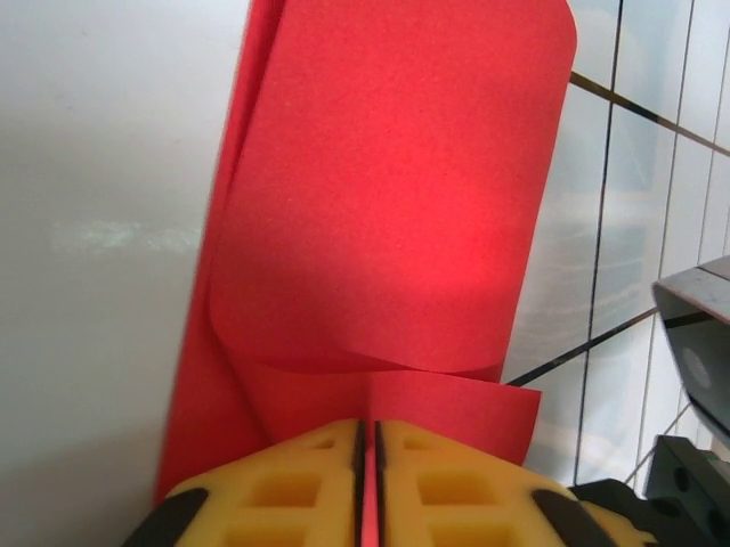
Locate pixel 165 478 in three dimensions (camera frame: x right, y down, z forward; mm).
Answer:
(-31, 32, 70)

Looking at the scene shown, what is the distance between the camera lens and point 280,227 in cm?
7.8

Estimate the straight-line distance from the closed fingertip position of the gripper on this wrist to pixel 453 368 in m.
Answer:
0.03

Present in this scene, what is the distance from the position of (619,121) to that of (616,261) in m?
0.06

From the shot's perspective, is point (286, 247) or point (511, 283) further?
point (511, 283)

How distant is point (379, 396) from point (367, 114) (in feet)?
0.19

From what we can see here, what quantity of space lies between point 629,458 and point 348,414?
0.790ft

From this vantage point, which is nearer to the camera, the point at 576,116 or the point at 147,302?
the point at 147,302

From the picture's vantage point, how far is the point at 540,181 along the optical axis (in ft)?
0.45

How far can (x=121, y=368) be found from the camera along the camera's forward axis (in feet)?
0.21

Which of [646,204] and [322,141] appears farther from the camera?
[646,204]

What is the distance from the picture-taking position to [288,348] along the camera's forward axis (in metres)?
0.08

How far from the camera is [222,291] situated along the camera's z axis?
0.07 meters

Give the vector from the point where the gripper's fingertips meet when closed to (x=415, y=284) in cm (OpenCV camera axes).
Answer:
(1.0, -3.2, 0.8)

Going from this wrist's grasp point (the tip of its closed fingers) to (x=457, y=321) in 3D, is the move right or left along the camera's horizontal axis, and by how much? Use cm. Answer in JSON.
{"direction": "right", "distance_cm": 2.3}

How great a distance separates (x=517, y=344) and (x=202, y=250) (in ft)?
0.36

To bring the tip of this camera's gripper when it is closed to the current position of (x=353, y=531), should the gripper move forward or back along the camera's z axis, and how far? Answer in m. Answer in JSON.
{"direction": "back", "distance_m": 0.030}

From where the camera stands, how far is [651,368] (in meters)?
0.27

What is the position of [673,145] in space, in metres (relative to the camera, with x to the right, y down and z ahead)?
(0.167, -0.070, 0.240)

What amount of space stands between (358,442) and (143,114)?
62mm

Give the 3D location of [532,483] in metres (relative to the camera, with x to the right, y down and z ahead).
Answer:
(0.025, 0.030, 0.066)

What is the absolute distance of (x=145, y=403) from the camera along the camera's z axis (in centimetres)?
6.7

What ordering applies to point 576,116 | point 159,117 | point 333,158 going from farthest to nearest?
point 576,116 > point 333,158 > point 159,117

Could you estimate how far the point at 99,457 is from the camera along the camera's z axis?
63 millimetres

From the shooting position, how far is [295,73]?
76 millimetres

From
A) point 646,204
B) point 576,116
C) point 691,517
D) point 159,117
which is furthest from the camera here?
point 646,204
